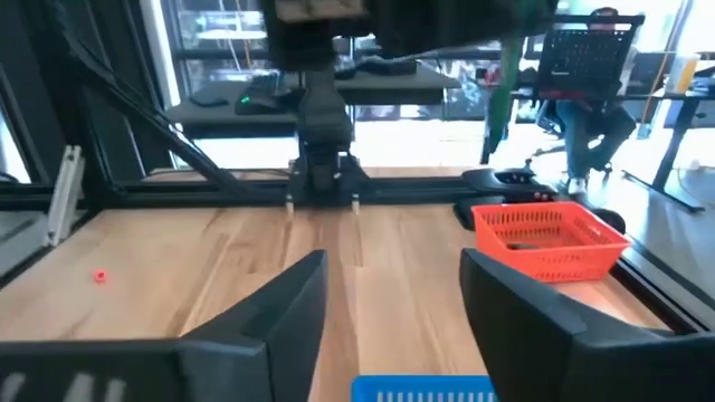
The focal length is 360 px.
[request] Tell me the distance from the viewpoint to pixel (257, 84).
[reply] ~107.7 cm.
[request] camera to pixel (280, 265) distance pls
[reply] ~45.6 cm.
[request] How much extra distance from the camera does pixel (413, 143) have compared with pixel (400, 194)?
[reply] ~267.8 cm.
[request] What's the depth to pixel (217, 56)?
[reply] ~333.6 cm.
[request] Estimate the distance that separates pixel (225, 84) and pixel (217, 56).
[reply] ~247.9 cm.
